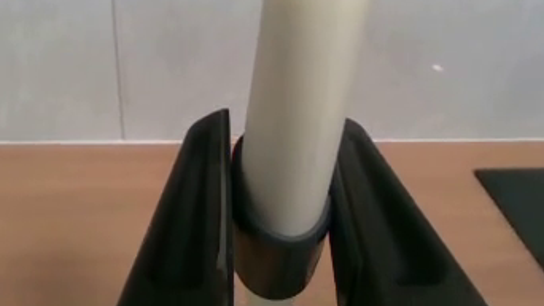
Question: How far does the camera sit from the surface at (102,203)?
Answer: 626 mm

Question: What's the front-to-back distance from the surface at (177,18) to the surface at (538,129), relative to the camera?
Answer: 199 mm

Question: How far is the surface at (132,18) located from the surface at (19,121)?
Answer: 235 mm

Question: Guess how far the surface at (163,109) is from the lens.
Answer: 758 mm

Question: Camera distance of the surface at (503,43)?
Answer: 774 mm

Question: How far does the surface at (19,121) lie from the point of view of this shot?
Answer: 723 mm

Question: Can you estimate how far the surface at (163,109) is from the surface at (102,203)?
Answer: 189 mm

